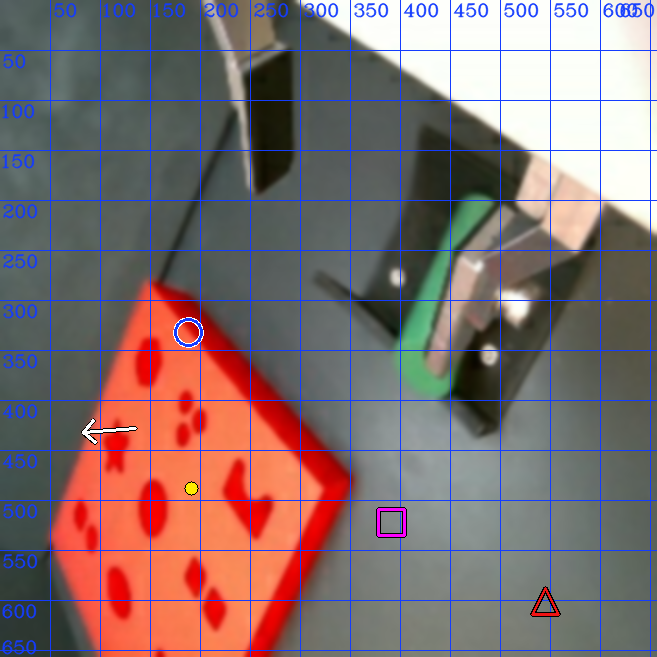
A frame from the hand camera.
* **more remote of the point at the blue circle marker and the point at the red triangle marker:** The point at the blue circle marker.
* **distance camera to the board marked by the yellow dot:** 31.9 centimeters.
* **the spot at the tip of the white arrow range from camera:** 45.5 centimeters.
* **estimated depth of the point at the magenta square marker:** 29.0 centimeters.
